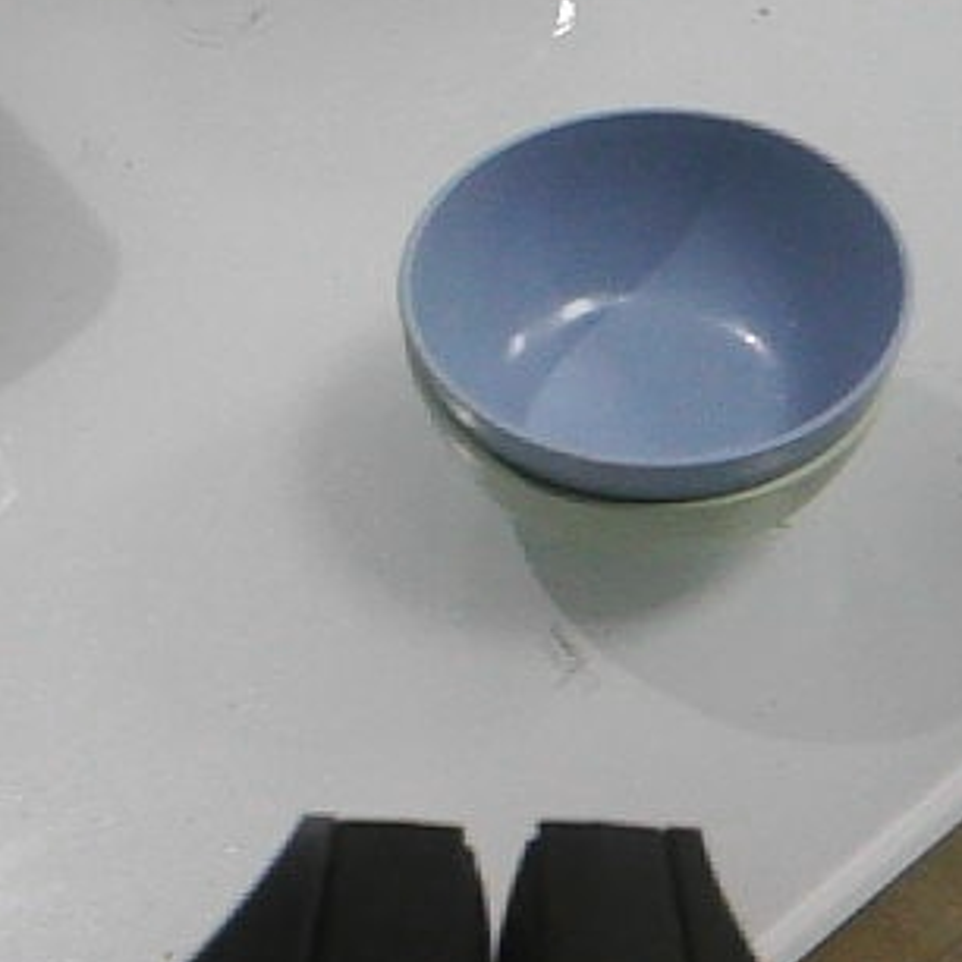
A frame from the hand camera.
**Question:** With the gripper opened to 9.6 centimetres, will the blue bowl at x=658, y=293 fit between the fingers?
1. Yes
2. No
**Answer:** 2. No

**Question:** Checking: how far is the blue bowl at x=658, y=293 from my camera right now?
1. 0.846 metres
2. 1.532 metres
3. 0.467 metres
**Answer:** 3. 0.467 metres

